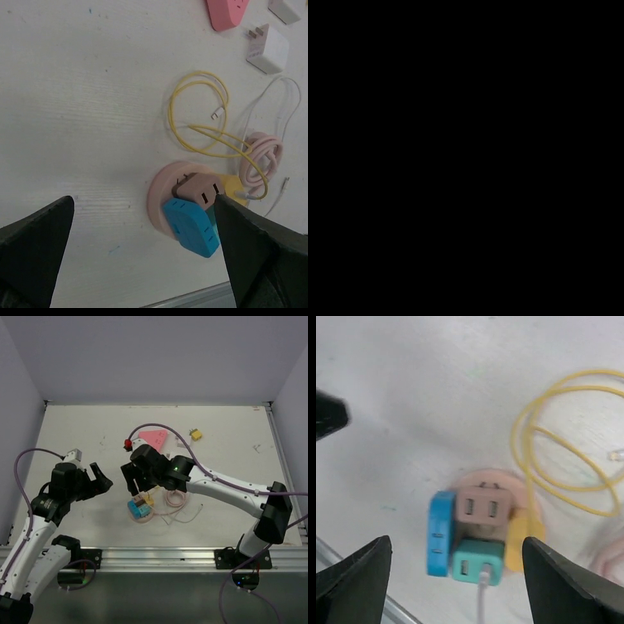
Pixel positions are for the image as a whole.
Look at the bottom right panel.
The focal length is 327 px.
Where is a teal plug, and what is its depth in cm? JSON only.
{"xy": [477, 560], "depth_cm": 25.4}
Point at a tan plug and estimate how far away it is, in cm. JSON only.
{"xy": [481, 506], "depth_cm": 24.7}
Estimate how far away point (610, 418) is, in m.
0.284
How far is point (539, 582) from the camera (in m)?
0.119
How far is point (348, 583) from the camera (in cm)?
9.3
